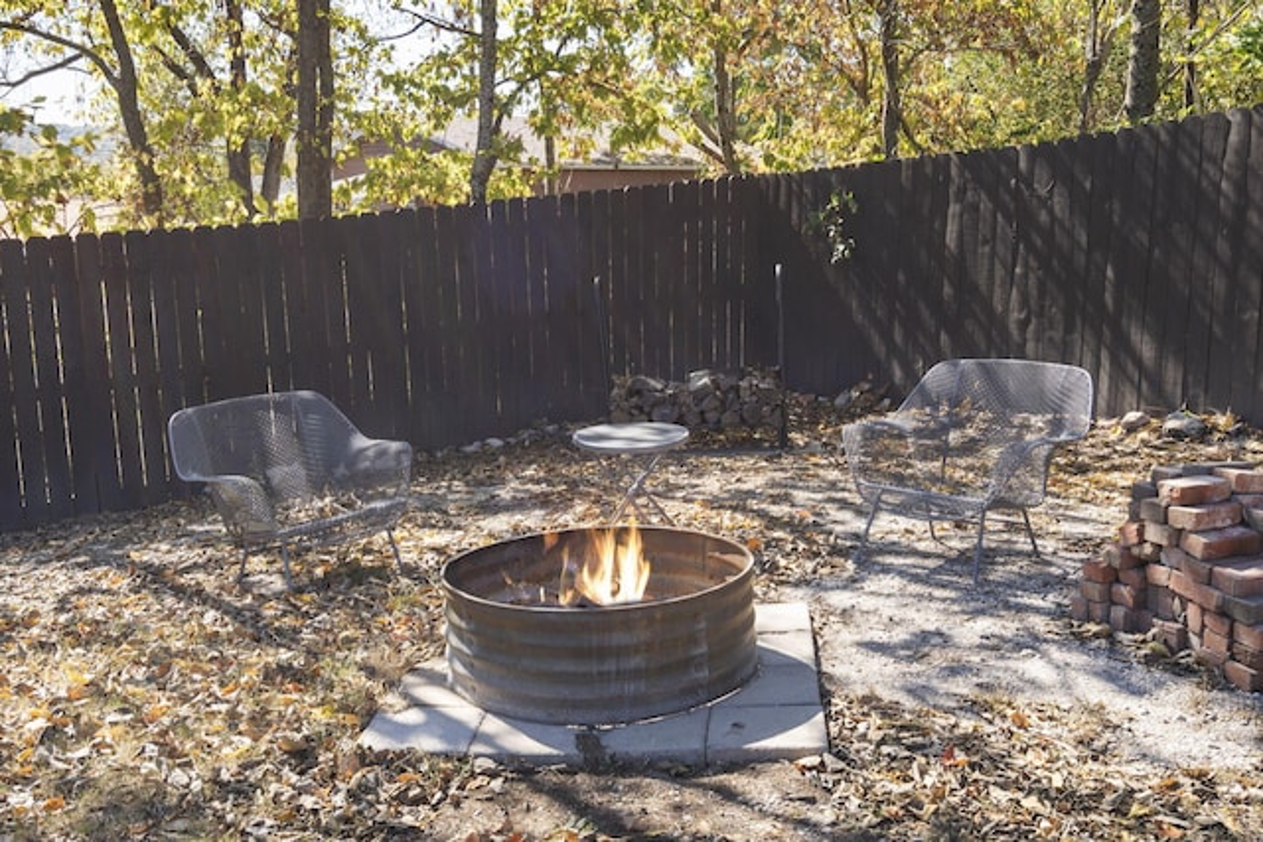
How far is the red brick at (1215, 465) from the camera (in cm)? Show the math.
Endpoints: (1180, 469), (1254, 467)
Real size: about 25.7 cm
Size in the image = sqrt((1254 - 1180)^2 + (469 - 467)^2) = 74 px
Focal length: about 1180 px
Distance from the camera = focal length * real size / size in the image = 1180 * 25.7 / 74 = 409.8 cm
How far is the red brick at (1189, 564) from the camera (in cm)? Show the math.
Endpoints: (1168, 556), (1211, 575)
Real size: about 15.4 cm
Size in the image = sqrt((1211 - 1168)^2 + (575 - 556)^2) = 47 px
Distance from the camera = focal length * real size / size in the image = 1180 * 15.4 / 47 = 386.6 cm
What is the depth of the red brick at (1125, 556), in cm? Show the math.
Endpoints: (1105, 555), (1142, 564)
Real size: about 13.5 cm
Size in the image = sqrt((1142 - 1105)^2 + (564 - 555)^2) = 38 px
Distance from the camera = focal length * real size / size in the image = 1180 * 13.5 / 38 = 419.2 cm
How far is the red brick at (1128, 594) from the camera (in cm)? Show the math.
Endpoints: (1110, 592), (1146, 600)
Real size: about 13.3 cm
Size in the image = sqrt((1146 - 1110)^2 + (600 - 592)^2) = 37 px
Distance from the camera = focal length * real size / size in the image = 1180 * 13.3 / 37 = 424.2 cm
